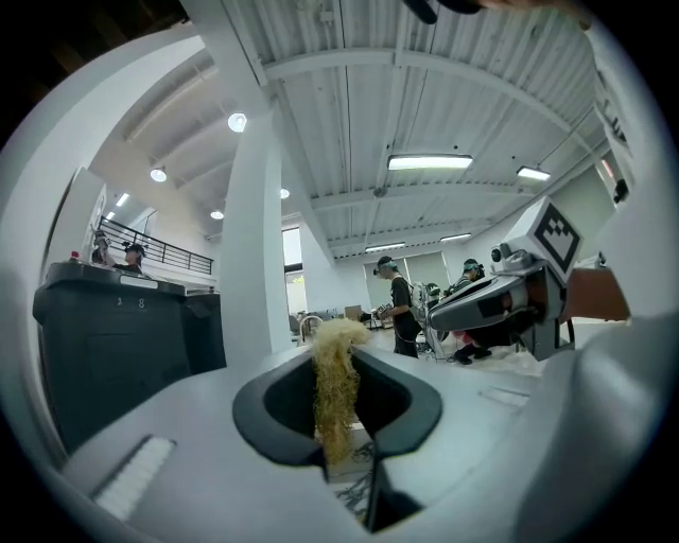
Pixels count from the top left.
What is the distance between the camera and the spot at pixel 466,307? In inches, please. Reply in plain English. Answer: The distance from the camera to the spot at pixel 466,307 is 5.1 inches.
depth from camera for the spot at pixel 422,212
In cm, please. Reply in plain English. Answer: Measured from the camera, the spot at pixel 422,212 is 344.3 centimetres away.
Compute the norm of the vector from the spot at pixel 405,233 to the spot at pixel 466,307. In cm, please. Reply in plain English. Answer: The straight-line distance between the spot at pixel 405,233 and the spot at pixel 466,307 is 458.1 centimetres.
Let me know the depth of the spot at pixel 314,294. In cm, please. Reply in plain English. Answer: The distance from the camera to the spot at pixel 314,294 is 520.4 centimetres.
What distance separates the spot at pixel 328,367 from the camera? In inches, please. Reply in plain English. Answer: The distance from the camera to the spot at pixel 328,367 is 3.2 inches.
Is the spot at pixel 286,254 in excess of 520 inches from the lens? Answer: no
